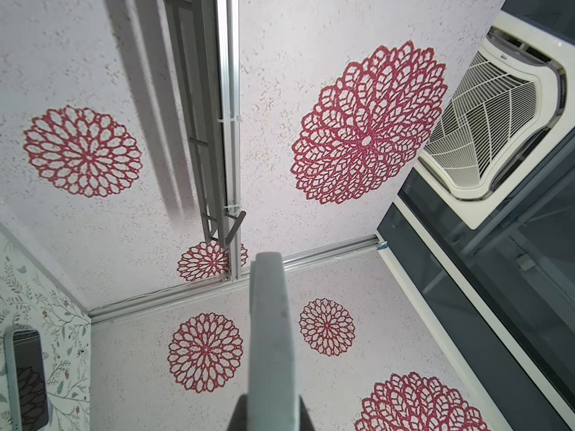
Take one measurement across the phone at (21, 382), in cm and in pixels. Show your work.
Real size ≈ 5.9 cm
Edges: (8, 384), (45, 379)
Apparent size = √((45 − 8)² + (384 − 379)²) = 37 px
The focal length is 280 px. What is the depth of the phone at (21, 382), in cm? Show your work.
Distance = focal length × real size / apparent size = 280 × 5.9 / 37 = 44.6 cm
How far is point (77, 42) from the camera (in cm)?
35.6
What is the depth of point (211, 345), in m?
0.799
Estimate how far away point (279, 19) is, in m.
0.417
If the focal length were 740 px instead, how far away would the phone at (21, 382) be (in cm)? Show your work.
Distance = focal length × real size / apparent size = 740 × 5.9 / 37 = 118.0 cm
